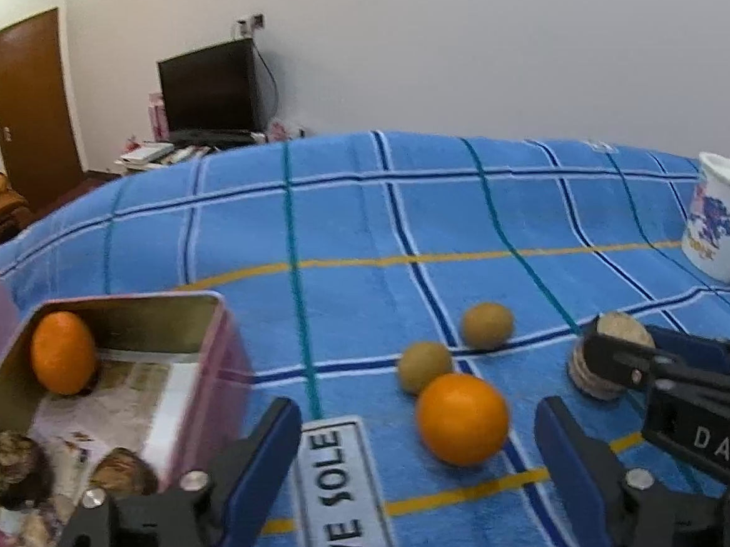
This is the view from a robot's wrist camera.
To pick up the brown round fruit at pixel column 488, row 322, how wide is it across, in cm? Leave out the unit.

2.9

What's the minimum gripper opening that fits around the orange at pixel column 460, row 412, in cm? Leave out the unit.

3.6

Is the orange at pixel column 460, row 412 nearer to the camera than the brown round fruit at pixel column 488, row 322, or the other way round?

orange

